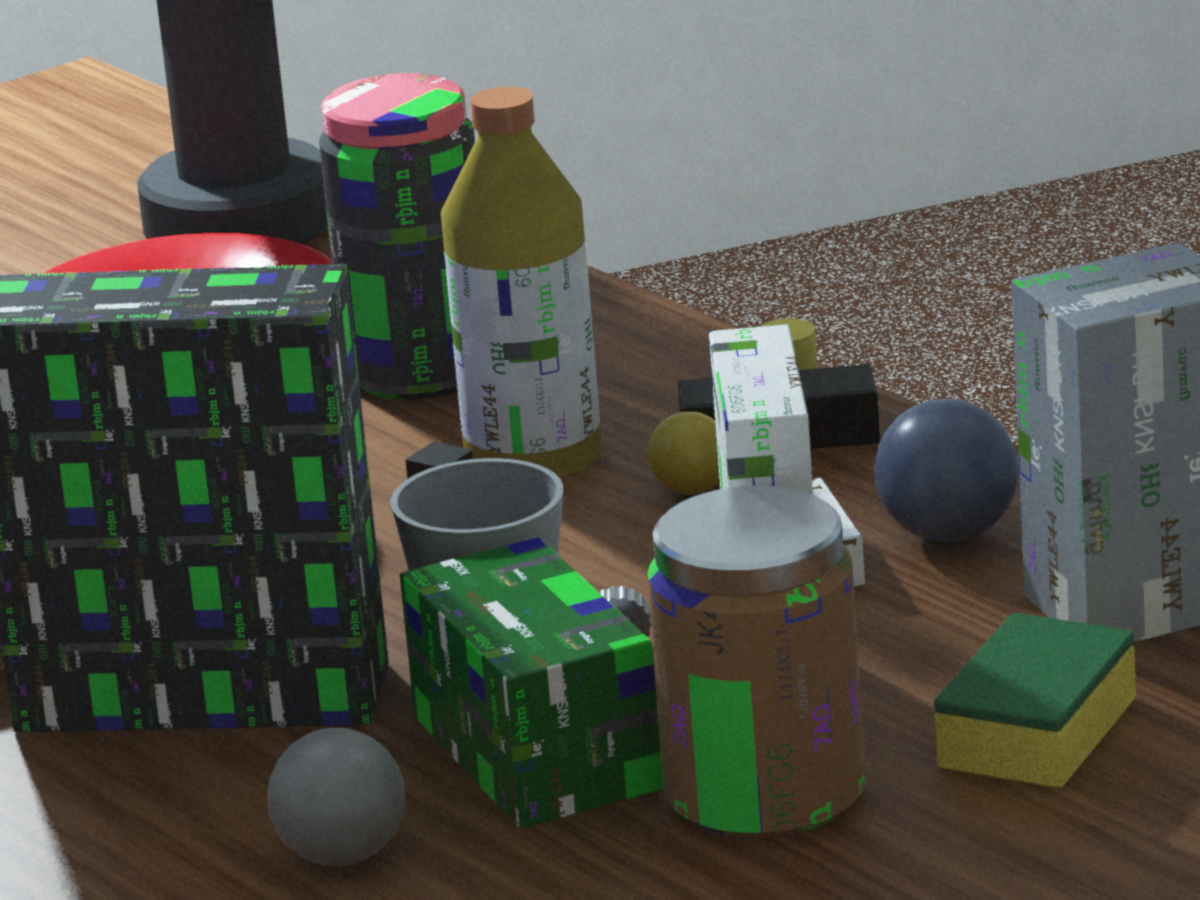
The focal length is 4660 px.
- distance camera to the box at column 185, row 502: 2.01 m
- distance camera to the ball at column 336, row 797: 1.90 m
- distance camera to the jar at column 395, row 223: 2.32 m
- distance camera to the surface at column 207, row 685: 2.05 m
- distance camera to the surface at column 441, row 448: 2.26 m
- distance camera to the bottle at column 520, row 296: 2.23 m
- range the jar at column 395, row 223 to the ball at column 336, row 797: 0.49 m
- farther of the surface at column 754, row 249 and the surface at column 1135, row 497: the surface at column 754, row 249
